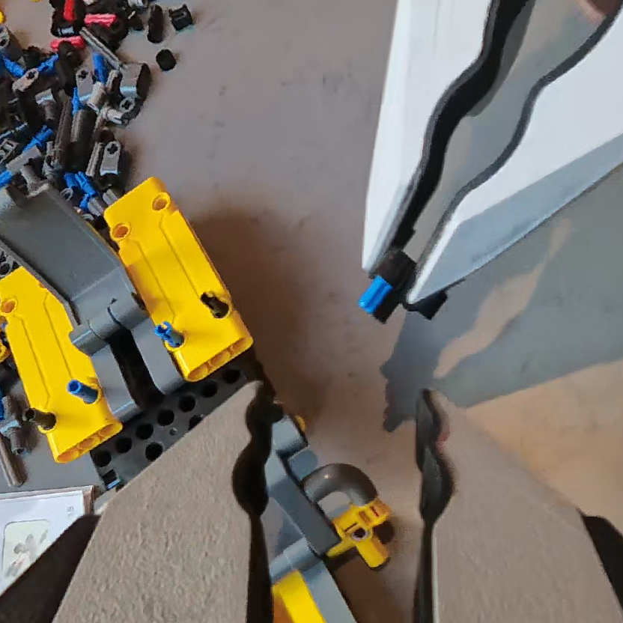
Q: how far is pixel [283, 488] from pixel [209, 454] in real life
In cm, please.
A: ~5.8 cm
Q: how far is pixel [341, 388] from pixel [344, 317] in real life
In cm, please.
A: ~2.6 cm
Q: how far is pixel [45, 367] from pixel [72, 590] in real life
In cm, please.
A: ~13.7 cm
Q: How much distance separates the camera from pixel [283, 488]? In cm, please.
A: ~15.7 cm
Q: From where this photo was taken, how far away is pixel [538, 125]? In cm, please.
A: ~13.2 cm
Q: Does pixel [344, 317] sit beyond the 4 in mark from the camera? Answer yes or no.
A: Yes
